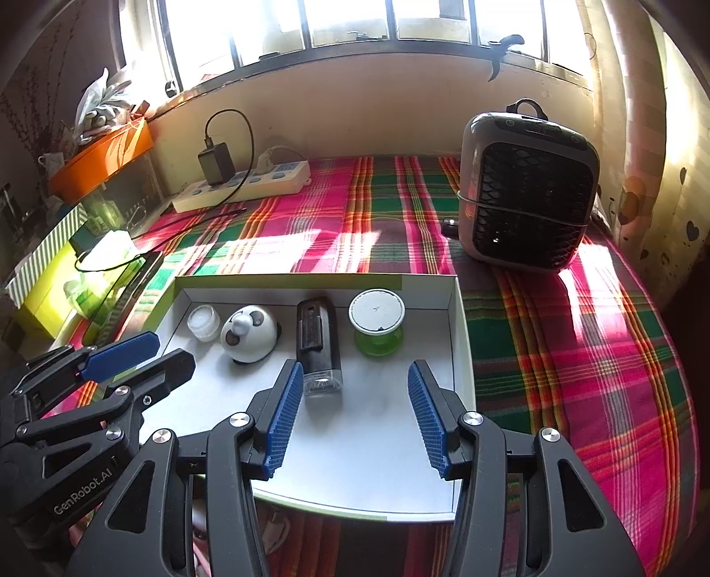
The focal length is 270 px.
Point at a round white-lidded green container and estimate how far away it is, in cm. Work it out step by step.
Location: (376, 313)
Endpoints: (377, 289), (377, 356)
Size in pixels = 356 - 289 = 67 px
Actual size ≈ 4.4 cm
Distance from the camera = focal length × actual size / size in pixels = 270 × 4.4 / 67 = 17.7 cm
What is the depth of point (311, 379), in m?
0.15
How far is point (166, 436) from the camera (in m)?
0.06
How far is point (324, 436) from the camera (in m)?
0.15
